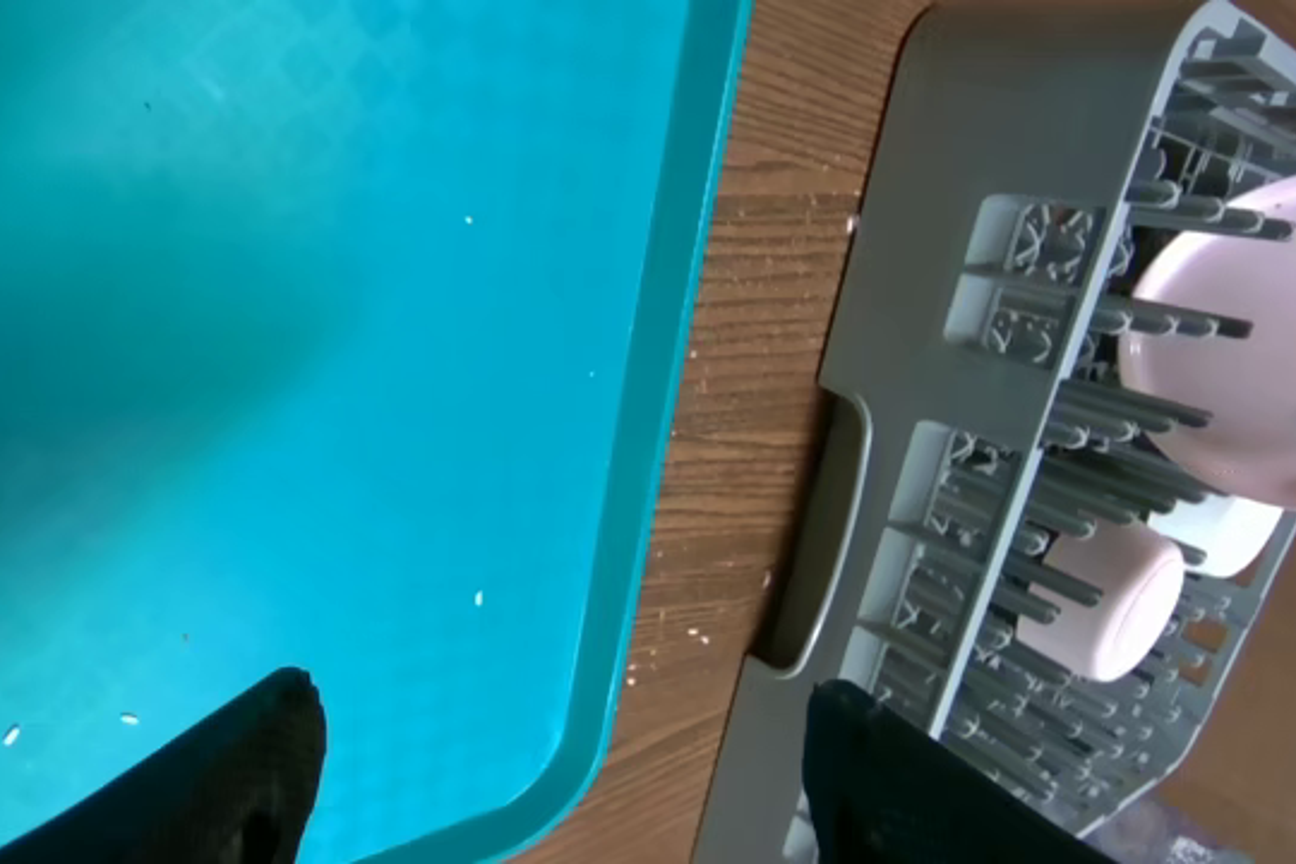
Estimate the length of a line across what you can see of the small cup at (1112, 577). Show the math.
True size ≈ 9.6 cm
Endpoints: (1068, 666), (1139, 524)
Size in pixels = √((1139 - 1068)² + (666 - 524)²) = 159 px
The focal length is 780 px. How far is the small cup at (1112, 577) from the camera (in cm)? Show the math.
Distance = focal length × true size / size in pixels = 780 × 9.6 / 159 = 47.1 cm
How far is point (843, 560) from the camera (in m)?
0.373
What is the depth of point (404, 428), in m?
0.260
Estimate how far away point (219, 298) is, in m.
0.216
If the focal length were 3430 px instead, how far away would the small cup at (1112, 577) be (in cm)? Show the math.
Distance = focal length × true size / size in pixels = 3430 × 9.6 / 159 = 207.1 cm
